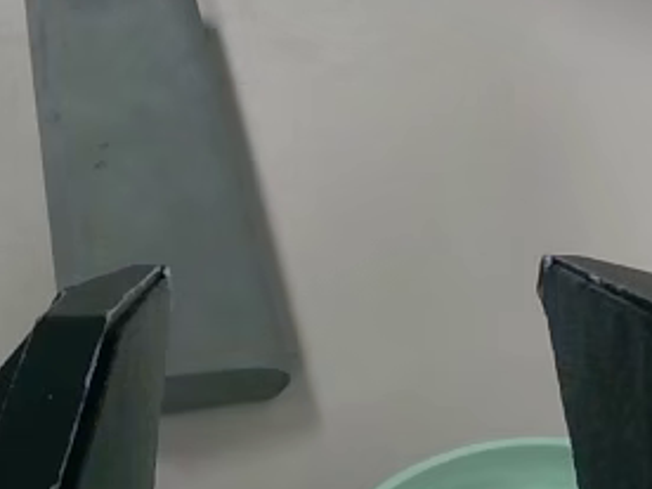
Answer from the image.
**Between pixel (329, 38) and pixel (270, 374), what's closest to the camera?
[A] pixel (270, 374)
[B] pixel (329, 38)**
A

**Between pixel (46, 338) and pixel (102, 159), what's closest to the camera?
[A] pixel (46, 338)
[B] pixel (102, 159)**
A

**Between pixel (43, 388) and pixel (164, 346), what's closest to the camera?
[A] pixel (43, 388)
[B] pixel (164, 346)**
A

